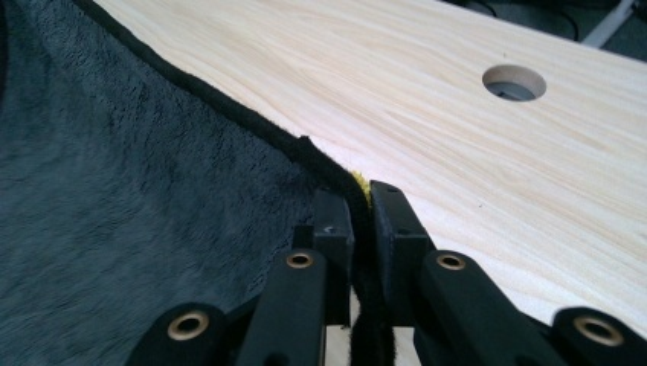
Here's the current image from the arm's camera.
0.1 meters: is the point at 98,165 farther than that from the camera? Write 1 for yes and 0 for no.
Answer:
1
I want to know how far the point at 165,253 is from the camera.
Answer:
20.4 centimeters
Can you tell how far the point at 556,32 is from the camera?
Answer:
146.8 centimeters
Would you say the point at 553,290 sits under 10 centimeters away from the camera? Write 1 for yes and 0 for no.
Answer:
0
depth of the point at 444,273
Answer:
6.6 centimeters
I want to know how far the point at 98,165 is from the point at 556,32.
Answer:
184.4 centimeters
